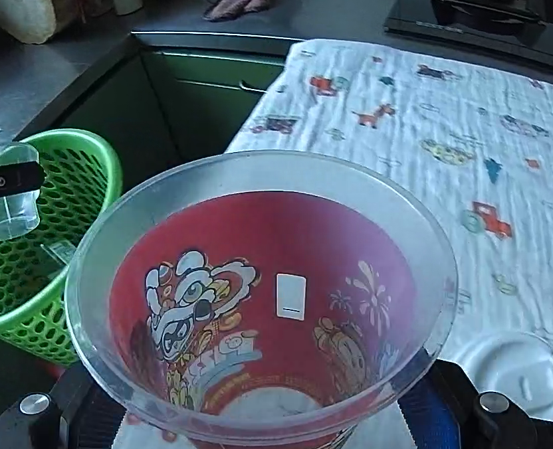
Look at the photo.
Operator: Find the white lid and give the pixel.
Robot: (520, 377)
Operator: Is the distance from the camera to the spot at (484, 432) greater than the distance to the spot at (5, 363)? Answer yes or no.
Robot: no
Operator: Estimate the distance from the camera to the spot at (44, 64). (in inches)
Robot: 25.3 inches
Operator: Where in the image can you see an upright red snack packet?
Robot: not visible
Operator: The red printed cup seen at (262, 297) or the spot at (502, 26), farther from camera?
Robot: the spot at (502, 26)
